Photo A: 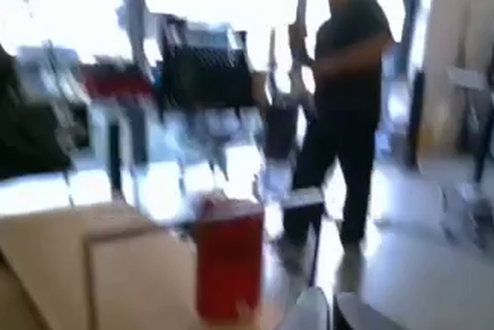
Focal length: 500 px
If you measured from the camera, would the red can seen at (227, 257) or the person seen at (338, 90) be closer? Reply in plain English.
the red can
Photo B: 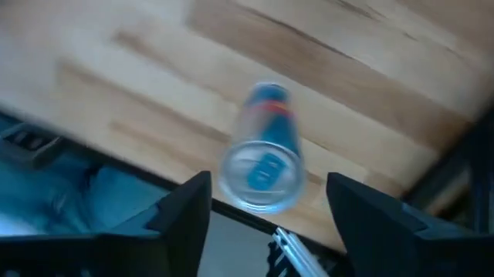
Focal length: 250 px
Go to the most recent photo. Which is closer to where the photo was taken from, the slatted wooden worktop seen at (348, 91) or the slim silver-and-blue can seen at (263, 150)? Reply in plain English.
the slim silver-and-blue can
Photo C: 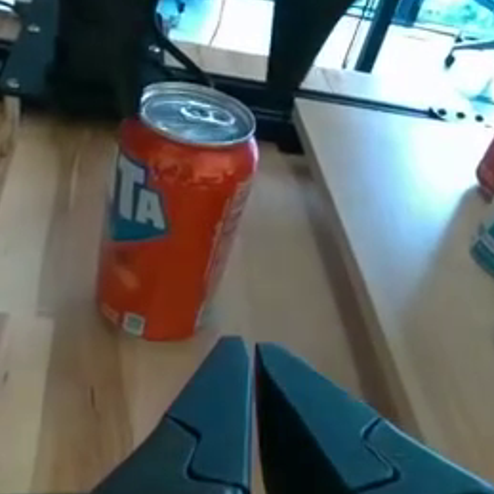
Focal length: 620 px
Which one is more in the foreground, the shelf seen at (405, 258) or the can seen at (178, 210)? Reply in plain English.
The can, by the look of it.
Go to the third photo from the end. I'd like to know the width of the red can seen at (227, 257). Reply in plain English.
0.06 metres
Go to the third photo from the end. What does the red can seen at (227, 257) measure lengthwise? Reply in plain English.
Looks like 0.12 metres.
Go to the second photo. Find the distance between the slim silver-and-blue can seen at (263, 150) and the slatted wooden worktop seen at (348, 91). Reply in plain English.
About 0.15 metres apart.
